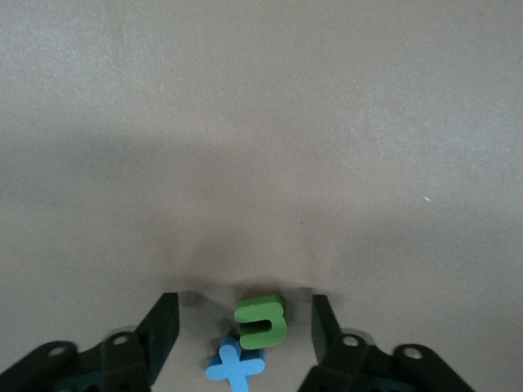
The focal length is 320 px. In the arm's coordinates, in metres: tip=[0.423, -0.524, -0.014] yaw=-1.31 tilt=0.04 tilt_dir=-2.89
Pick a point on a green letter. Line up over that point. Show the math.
Green letter: pixel (261, 321)
Where the gripper would land: (244, 319)
Error right in the image ≈ 0.009 m
Error up in the image ≈ 0.003 m
Image right, in the arm's axes = (cos(yaw), sin(yaw)) = (cos(-1.31), sin(-1.31)) = (0.258, -0.966)
Image up, in the arm's axes = (-sin(yaw), cos(yaw)) = (0.966, 0.258)
Move = error right × image right + error up × image up = 0.009 × (0.258, -0.966) + 0.003 × (0.966, 0.258) = (0.005, -0.008) m
New position = tip + move = (0.423, -0.524) + (0.005, -0.008) = (0.428, -0.532) m
Distance to move = √(0.005² + (-0.008)²) = 0.009 m
Lined up before the move (within 0.02 m)? 0.009 < 0.02, so yes
